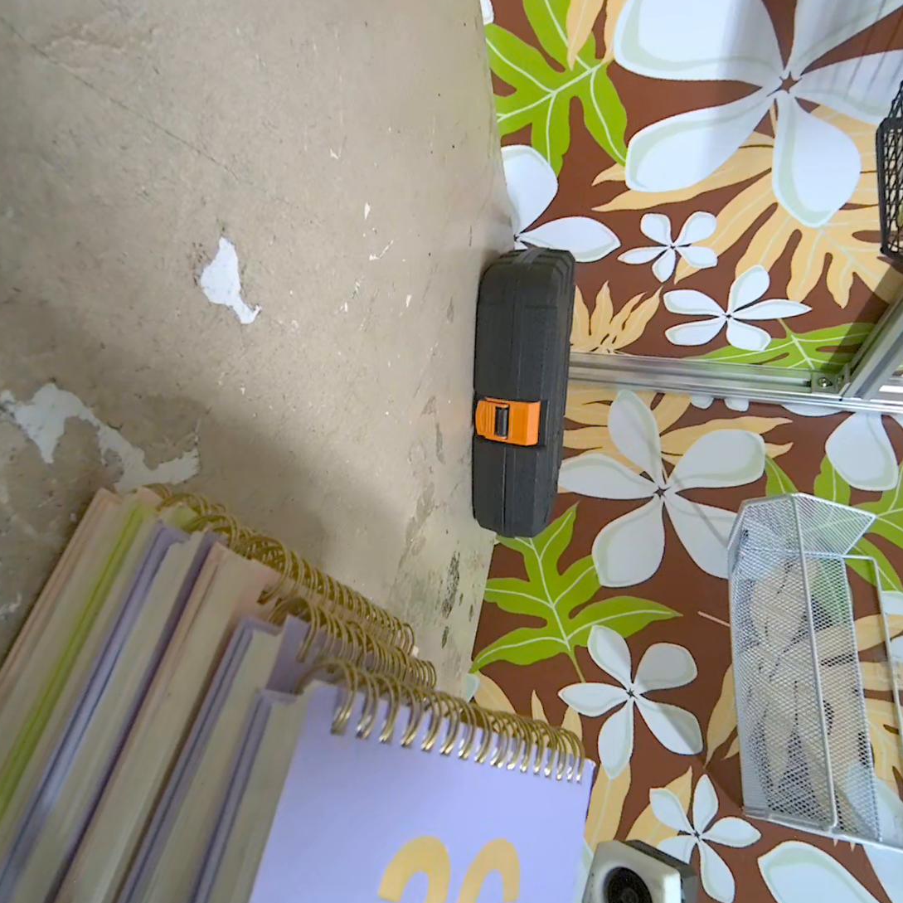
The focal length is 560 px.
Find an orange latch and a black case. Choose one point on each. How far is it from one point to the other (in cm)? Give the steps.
Orange latch: pixel (508, 419), depth ≈ 48.7 cm
Black case: pixel (525, 287), depth ≈ 45.4 cm
Difference in the image plane ≈ 10.0 cm
Depth difference = 48.7 − 45.4 = 3.3 cm
Total distance = √(difference in the image plane² + depth difference²) = √(10.0² + 3.3²) = 10.5 cm
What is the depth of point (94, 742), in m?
0.117
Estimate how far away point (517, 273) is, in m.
0.462
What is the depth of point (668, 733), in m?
0.593
